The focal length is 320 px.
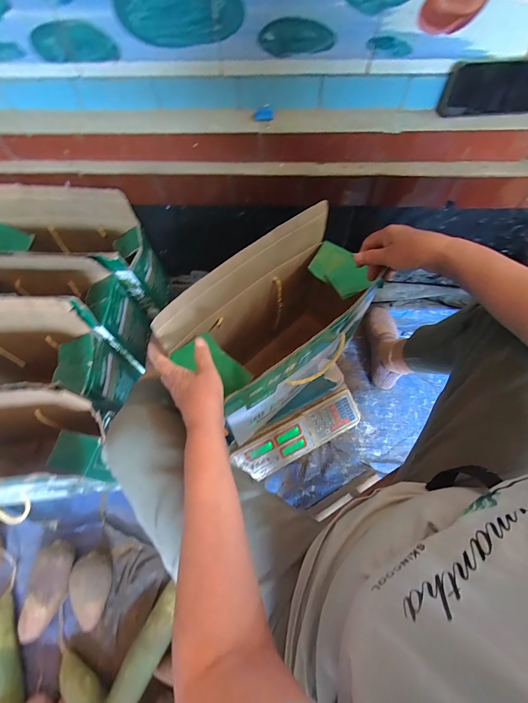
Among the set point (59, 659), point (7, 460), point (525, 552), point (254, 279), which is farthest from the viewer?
point (7, 460)

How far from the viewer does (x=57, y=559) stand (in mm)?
617

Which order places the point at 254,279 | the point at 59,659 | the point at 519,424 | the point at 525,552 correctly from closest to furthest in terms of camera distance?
the point at 525,552, the point at 519,424, the point at 254,279, the point at 59,659

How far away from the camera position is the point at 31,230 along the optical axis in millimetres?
735

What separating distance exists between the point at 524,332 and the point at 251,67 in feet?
1.812

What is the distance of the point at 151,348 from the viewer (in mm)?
436

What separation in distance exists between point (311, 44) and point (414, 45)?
0.514 ft

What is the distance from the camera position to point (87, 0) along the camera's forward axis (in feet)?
1.465

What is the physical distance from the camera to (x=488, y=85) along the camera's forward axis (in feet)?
1.669

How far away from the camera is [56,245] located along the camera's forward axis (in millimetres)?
771

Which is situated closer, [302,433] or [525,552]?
[525,552]

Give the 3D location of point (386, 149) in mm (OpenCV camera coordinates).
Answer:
(227, -373, 587)

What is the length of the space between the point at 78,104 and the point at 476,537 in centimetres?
81.5

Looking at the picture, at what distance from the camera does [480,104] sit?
0.549m

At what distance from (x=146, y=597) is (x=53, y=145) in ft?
2.950

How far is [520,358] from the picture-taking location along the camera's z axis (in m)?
0.377

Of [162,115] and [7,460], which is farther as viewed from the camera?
[7,460]

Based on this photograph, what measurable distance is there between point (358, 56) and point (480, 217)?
0.428 m

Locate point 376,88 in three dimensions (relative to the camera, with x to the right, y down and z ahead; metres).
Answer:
(0.197, -0.462, 0.558)

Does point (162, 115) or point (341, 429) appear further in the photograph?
point (341, 429)

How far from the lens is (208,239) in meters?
0.815

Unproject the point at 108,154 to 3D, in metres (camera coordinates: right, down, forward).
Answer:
(-0.294, -0.374, 0.602)

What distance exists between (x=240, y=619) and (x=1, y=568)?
72.3 cm
